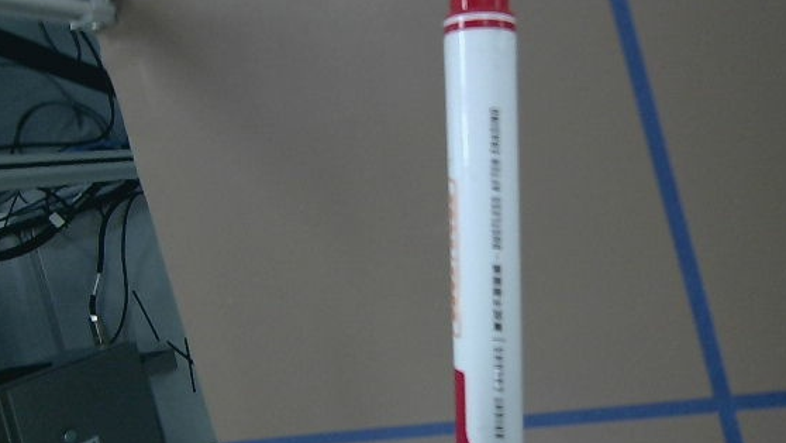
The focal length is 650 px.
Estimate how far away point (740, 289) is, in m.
0.374
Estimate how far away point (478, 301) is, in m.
0.123
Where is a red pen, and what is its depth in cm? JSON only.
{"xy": [482, 271], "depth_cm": 12.2}
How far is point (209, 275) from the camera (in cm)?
51.1
